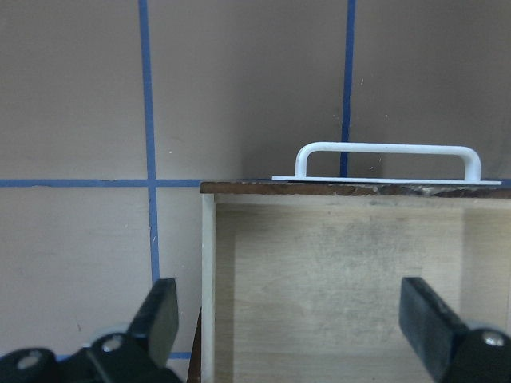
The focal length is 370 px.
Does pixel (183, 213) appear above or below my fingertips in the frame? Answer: Above
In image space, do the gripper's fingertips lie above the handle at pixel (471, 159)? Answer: No
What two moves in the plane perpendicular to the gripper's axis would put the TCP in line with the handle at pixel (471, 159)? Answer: 17.1 cm right and 3.0 cm up
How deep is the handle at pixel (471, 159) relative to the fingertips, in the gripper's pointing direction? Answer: Around 18.6 cm
